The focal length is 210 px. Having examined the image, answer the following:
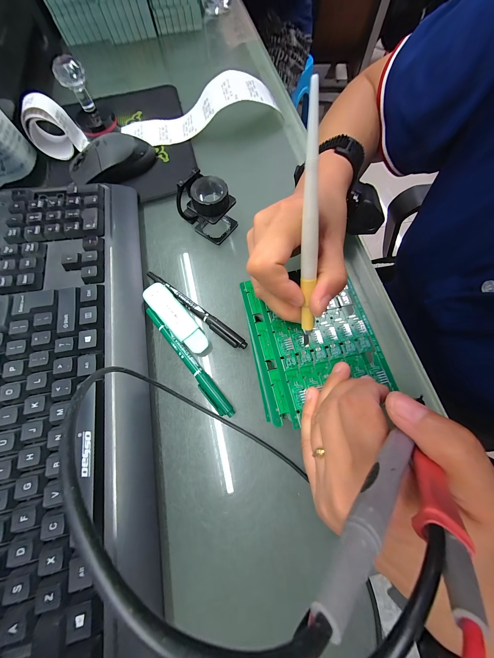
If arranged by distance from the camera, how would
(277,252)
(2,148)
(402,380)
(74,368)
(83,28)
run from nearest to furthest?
(277,252), (74,368), (402,380), (2,148), (83,28)

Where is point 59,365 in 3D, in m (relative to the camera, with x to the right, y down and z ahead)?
(-0.163, 0.032, 0.186)

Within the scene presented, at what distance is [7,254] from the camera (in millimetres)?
218

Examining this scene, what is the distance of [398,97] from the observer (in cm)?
21.4

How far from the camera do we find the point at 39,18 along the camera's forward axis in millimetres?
389

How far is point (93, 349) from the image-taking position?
194mm

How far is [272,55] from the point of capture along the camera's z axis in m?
0.705

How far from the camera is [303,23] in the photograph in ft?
2.336

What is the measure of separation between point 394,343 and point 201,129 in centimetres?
38.6

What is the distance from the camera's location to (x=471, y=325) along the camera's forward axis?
0.607ft

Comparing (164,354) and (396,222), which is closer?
(164,354)

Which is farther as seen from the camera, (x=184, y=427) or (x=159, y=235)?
(x=159, y=235)

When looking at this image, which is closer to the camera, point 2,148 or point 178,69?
point 2,148

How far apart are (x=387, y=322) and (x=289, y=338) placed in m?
0.120

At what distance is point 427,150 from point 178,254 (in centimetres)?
28.5

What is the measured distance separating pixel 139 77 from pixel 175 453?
72.9cm

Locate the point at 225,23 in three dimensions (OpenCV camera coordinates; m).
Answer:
(-0.044, -0.616, 0.432)

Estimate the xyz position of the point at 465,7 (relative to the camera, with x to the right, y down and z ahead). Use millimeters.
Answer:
(175, -257, 171)

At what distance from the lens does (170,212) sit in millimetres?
285

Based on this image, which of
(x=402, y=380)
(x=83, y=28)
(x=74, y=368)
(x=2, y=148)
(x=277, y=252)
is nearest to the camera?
(x=277, y=252)

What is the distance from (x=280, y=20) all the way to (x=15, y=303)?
1104mm

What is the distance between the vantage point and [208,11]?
16.93 inches

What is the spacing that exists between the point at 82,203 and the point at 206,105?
227 mm
